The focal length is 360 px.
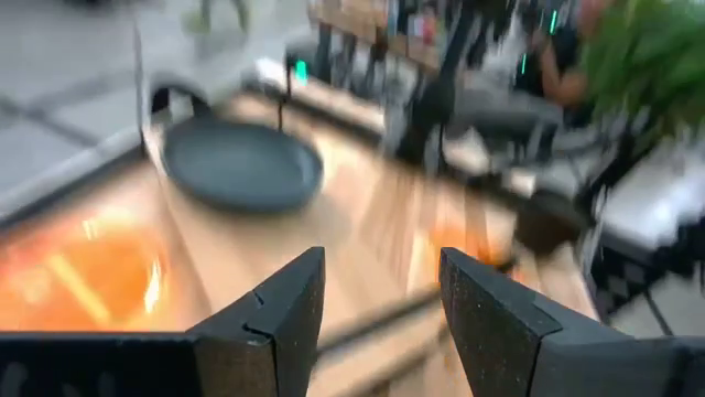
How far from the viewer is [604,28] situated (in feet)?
1.54

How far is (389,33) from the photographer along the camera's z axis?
5.281ft

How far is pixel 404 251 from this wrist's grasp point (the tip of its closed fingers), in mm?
432

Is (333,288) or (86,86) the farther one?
(86,86)

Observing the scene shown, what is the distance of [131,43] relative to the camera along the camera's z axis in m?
2.69

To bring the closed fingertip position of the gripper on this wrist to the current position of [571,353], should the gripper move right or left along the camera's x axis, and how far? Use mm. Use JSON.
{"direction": "right", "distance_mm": 22}

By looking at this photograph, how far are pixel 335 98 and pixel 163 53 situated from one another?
254.2cm

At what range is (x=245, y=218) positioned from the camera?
1.352ft

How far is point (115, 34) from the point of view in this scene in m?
2.71

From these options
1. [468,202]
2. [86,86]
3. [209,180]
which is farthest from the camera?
[86,86]

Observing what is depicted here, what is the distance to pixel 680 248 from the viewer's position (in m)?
0.71

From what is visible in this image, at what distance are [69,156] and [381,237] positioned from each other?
6.033 ft

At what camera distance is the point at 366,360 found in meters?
0.33

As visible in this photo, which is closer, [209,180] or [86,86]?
[209,180]

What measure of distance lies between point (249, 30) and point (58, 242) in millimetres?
3801

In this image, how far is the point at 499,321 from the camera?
0.07 metres

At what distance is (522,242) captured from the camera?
638mm

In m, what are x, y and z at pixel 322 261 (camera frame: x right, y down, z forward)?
(-0.009, 0.017, 0.098)

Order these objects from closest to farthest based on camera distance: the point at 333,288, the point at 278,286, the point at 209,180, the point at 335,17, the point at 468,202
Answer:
the point at 278,286 → the point at 333,288 → the point at 209,180 → the point at 468,202 → the point at 335,17

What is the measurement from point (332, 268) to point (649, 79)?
442 millimetres

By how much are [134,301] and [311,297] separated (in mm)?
340

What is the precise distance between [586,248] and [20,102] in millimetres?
2572

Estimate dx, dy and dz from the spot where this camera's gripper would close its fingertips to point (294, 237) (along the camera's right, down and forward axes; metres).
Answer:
(-0.080, 0.023, 0.307)

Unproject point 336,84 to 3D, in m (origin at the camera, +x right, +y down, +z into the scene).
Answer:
(-0.134, -0.844, 2.579)

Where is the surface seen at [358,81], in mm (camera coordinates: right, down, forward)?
(27, -944, 2806)

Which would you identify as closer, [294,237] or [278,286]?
[278,286]

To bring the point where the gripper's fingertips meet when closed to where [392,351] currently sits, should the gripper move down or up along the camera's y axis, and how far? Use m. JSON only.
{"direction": "down", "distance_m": 0.126}
